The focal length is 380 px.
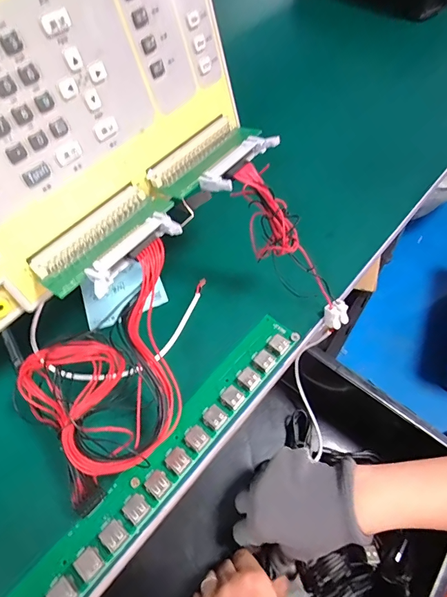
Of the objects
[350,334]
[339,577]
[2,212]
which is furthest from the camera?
[350,334]

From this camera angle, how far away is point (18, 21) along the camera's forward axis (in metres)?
0.198

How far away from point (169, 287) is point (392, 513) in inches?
10.74

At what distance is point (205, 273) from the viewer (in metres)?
0.378

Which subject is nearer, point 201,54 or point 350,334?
point 201,54

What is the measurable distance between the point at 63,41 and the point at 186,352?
228mm

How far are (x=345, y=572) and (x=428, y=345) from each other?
92.9cm

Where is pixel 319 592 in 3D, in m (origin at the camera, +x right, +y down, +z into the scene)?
(0.094, 0.289, 0.378)

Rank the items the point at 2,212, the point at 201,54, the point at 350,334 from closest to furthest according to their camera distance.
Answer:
the point at 2,212
the point at 201,54
the point at 350,334

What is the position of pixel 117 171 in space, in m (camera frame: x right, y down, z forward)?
(-0.074, -0.089, 0.269)

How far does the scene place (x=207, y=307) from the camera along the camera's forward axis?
0.355 meters

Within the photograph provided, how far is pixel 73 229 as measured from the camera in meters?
0.256

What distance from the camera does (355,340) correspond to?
48.55 inches

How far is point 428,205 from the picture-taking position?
144.2 centimetres

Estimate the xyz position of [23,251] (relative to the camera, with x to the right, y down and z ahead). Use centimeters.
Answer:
(-12.4, -2.9, 23.9)

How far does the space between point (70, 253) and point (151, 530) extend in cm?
19.3

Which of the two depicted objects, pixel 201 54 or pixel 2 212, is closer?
pixel 2 212

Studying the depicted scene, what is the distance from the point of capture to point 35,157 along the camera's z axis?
22.6 centimetres

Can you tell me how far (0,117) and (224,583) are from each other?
1.248ft

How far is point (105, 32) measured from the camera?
231mm

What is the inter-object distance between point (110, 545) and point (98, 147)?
256 mm

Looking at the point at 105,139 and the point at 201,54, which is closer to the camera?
the point at 105,139

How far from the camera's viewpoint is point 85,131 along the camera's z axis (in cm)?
24.3
